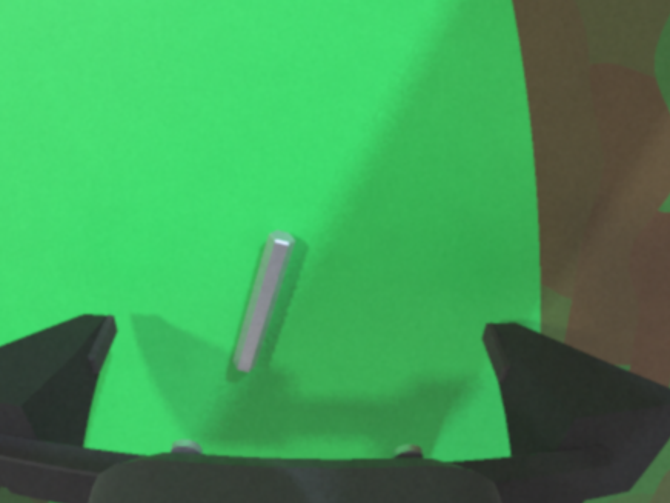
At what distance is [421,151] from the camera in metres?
0.11

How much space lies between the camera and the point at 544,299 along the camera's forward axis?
5.27 inches

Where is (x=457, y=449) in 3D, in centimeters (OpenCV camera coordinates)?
(4.3, 6.9, 16.4)

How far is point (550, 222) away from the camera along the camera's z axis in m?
0.12

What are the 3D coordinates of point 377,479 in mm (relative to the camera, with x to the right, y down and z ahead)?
(6, 31, 64)

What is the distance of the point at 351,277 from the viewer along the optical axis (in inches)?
5.00

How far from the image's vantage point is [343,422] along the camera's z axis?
15.4 centimetres

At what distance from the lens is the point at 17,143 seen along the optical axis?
0.10 metres

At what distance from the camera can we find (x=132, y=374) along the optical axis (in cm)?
14.2

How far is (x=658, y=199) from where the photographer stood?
0.393 ft

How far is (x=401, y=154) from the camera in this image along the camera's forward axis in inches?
4.39

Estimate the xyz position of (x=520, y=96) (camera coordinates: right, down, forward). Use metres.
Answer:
(0.042, -0.035, 0.105)
